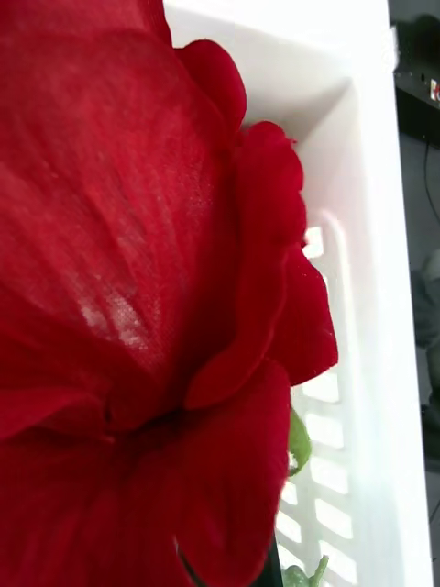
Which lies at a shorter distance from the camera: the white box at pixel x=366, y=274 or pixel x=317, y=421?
the white box at pixel x=366, y=274
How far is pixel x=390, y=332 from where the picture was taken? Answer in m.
roughly 0.158 m
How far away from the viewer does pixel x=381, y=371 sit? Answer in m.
roughly 0.162 m
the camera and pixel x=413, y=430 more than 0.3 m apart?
no
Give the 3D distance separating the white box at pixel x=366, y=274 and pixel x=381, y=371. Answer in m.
roughly 0.045 m
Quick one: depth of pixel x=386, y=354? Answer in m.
roughly 0.160 m
